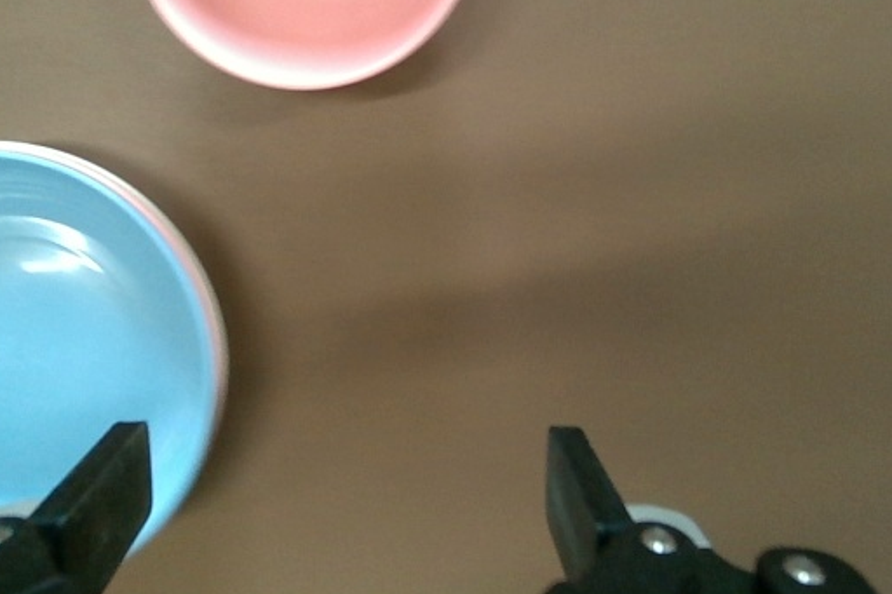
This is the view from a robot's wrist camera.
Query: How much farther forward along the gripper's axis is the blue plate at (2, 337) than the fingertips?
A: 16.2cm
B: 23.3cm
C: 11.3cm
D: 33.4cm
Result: A
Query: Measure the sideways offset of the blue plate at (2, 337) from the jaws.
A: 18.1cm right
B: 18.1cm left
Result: B
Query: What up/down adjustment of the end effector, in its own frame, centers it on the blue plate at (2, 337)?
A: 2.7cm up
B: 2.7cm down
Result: B
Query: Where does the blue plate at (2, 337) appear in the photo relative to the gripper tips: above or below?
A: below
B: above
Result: B
